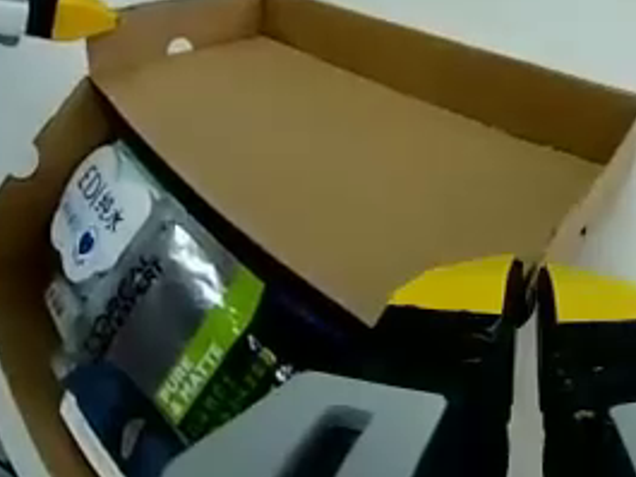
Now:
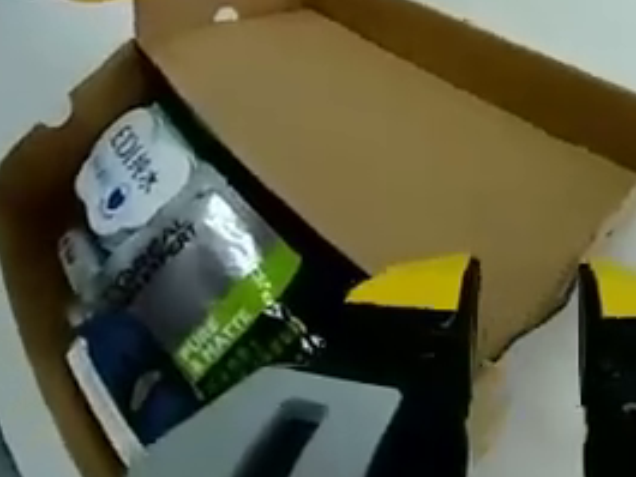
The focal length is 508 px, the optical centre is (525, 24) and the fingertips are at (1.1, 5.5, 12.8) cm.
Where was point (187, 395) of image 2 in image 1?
[171, 439]
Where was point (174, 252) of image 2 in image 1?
[142, 291]
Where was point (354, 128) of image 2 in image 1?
[308, 141]
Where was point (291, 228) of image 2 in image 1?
[250, 255]
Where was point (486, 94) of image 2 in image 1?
[444, 102]
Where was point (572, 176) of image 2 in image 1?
[536, 175]
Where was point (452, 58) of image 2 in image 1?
[408, 70]
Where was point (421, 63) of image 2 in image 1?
[377, 78]
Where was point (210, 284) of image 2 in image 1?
[180, 320]
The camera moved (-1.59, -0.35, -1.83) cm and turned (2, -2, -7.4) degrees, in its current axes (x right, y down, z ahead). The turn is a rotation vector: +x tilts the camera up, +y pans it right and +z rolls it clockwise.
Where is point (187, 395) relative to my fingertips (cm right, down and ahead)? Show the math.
In image 1: (171, 439)
Lens distortion: too large to triangulate
Depth by eye ≈ 12.0 cm
Right of the camera ≈ -12.8 cm
Down from the camera ≈ 14.1 cm
From the fingertips = (right, down, depth) − fingertips = (-12.8, 14.1, 12.0) − (1.1, 5.5, 12.8) = (-13.9, 8.6, -0.8) cm
Between the fingers? no
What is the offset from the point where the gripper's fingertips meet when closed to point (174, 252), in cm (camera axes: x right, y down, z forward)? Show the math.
In image 1: (142, 291)
Lens distortion: too large to triangulate
Depth by eye ≈ 16.8 cm
Right of the camera ≈ -15.5 cm
Down from the camera ≈ 10.1 cm
From the fingertips = (right, down, depth) − fingertips = (-15.5, 10.1, 16.8) − (1.1, 5.5, 12.8) = (-16.6, 4.6, 4.0) cm
Between the fingers? no
